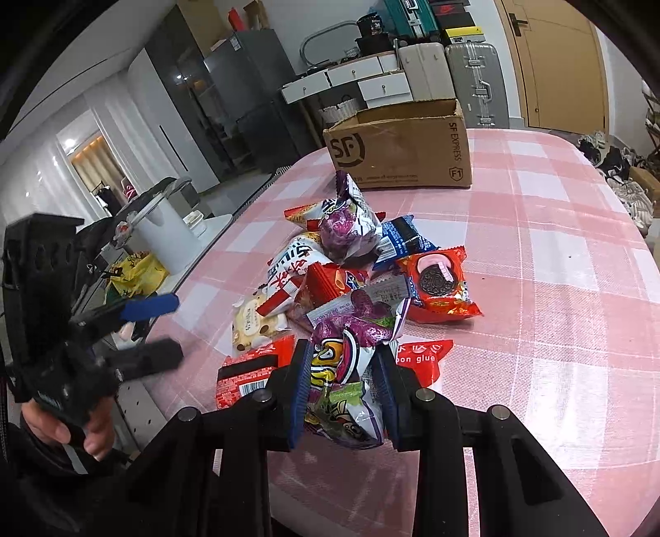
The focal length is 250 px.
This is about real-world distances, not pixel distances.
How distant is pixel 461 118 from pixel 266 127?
2.29 m

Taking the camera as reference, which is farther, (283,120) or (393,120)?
(283,120)

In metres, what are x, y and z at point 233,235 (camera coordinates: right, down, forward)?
(-0.212, -0.099, 0.460)

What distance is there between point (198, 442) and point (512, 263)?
0.859 feet

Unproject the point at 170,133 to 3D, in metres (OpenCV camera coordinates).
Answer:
(-2.159, -1.929, 2.228)

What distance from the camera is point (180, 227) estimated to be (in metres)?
0.68

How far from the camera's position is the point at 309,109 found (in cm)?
184.2

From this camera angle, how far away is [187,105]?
1901mm

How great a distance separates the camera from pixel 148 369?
0.356ft

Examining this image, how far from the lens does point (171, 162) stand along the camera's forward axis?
2.59 m

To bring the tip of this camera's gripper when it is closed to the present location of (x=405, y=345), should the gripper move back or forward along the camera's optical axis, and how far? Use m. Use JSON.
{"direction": "forward", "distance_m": 0.043}

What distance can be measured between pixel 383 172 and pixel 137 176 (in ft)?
11.87

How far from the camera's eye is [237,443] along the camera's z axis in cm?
5.5

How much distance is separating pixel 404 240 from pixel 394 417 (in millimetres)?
189

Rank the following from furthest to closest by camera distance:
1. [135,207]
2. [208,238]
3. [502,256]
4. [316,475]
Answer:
[135,207]
[208,238]
[502,256]
[316,475]

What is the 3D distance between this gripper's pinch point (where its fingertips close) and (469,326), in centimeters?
11.3

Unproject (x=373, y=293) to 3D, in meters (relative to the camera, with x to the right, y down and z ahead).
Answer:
(0.016, 0.004, 0.130)

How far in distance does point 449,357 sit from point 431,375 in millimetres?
34

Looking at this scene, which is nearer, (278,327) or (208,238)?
(278,327)

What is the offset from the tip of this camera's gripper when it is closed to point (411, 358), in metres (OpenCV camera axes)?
(0.045, 0.011, 0.030)

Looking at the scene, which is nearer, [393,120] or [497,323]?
[497,323]

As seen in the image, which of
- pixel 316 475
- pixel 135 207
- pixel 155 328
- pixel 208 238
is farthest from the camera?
pixel 135 207

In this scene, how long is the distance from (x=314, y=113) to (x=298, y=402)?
240.9 centimetres

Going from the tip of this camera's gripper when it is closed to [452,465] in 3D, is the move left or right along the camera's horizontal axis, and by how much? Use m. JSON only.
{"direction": "right", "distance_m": 0.027}

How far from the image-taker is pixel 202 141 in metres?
2.31

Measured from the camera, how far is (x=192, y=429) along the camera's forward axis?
0.06m

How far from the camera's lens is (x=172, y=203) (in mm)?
1138
